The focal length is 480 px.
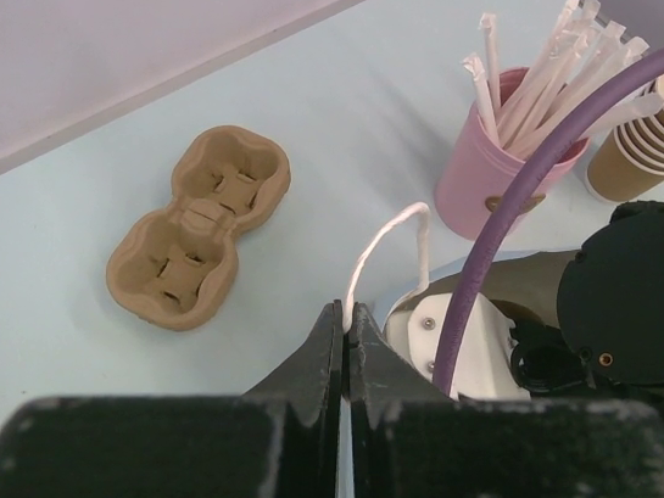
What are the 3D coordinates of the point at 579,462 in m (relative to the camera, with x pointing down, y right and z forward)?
(0.014, 0.016, 0.031)

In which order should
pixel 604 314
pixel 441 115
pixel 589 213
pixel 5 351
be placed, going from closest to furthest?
pixel 604 314, pixel 5 351, pixel 589 213, pixel 441 115

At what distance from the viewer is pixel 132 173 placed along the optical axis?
0.55 meters

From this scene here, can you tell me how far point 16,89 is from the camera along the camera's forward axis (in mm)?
512

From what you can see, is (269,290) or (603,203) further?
(603,203)

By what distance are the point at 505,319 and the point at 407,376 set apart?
177 mm

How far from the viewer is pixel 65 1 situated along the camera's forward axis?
472 millimetres

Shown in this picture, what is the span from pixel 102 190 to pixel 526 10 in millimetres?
621

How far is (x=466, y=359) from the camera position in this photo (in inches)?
8.62

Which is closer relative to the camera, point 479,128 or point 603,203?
point 479,128

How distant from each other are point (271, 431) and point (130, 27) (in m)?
0.60

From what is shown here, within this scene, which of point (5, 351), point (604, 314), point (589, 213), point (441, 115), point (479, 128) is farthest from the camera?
point (441, 115)

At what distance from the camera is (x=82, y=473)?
0.104 feet

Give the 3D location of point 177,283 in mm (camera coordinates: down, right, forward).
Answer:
(34, -153, 476)

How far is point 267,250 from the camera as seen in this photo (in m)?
0.52

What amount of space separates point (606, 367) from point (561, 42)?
13.20 inches

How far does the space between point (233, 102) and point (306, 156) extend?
120 millimetres

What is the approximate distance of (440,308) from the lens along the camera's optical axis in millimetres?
212

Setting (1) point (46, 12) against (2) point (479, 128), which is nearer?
(2) point (479, 128)

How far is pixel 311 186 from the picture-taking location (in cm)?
54.8

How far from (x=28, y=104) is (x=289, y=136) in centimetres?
28.7

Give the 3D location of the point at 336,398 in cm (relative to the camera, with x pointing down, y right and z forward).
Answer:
(2.6, 0.1, 8.1)

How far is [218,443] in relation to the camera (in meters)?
0.03
